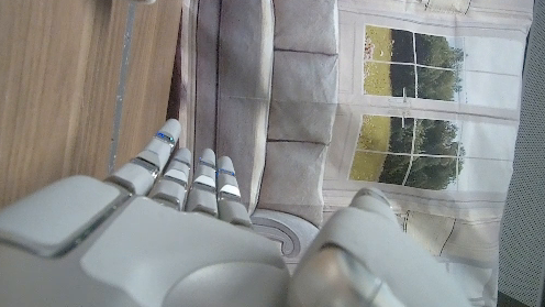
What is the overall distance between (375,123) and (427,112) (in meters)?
0.132

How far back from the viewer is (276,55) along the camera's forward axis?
53.5 centimetres

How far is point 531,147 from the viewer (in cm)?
118.9

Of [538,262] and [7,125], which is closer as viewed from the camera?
[7,125]

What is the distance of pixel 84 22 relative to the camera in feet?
0.582

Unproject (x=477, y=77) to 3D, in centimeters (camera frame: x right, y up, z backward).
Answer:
(48.6, 16.7, -64.1)

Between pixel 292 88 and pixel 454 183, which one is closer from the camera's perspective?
pixel 292 88

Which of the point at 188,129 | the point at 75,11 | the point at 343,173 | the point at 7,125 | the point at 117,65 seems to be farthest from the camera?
the point at 343,173

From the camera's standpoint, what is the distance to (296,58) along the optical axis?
0.542m

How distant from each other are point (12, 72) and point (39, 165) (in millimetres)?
58

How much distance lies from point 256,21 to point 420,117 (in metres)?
0.422

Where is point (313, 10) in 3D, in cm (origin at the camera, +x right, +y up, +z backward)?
(8.8, 29.1, -55.5)

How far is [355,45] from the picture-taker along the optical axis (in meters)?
0.575

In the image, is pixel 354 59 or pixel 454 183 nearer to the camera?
pixel 354 59

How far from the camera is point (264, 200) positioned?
0.575 m

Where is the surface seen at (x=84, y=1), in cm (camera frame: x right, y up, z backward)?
(-14.5, 10.7, -17.5)

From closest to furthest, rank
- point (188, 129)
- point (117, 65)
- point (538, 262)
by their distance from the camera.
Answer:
point (117, 65)
point (188, 129)
point (538, 262)

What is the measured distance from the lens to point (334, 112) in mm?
566

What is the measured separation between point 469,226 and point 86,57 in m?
0.829

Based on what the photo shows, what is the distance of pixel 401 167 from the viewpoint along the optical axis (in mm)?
609

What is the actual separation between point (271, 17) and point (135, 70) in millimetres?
342

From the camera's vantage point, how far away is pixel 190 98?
52.9 cm

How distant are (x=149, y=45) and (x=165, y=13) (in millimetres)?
85
